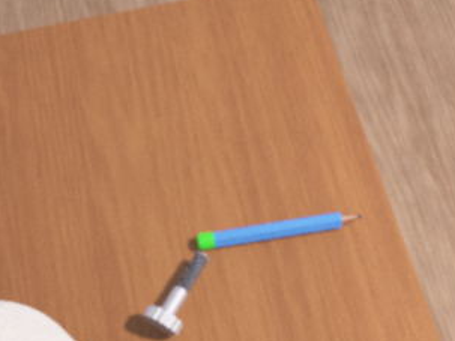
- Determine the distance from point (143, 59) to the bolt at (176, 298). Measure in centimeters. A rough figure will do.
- 16cm
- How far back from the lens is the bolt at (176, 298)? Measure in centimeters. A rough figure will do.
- 34cm
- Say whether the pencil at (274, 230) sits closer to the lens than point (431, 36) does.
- yep
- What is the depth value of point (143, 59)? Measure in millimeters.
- 426mm
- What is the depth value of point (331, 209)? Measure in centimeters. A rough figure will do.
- 37cm
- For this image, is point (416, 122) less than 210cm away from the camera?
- yep
